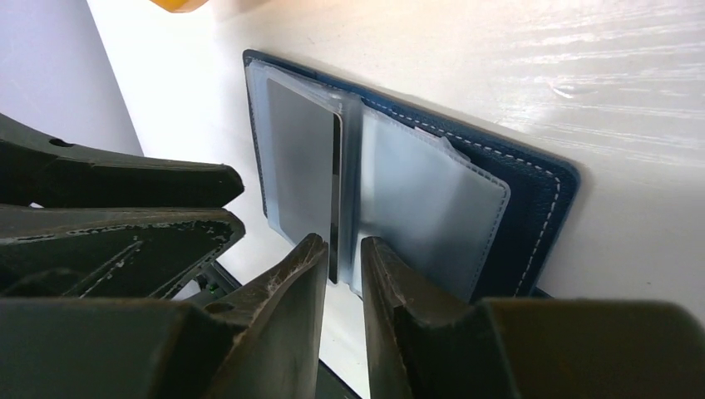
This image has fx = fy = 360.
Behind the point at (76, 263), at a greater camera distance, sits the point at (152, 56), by eight inches.
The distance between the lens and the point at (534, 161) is four inches.
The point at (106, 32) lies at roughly seventeen inches from the camera.
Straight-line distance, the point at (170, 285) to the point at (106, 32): seventeen inches.
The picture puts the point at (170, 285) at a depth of six inches.
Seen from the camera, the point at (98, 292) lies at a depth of five inches.
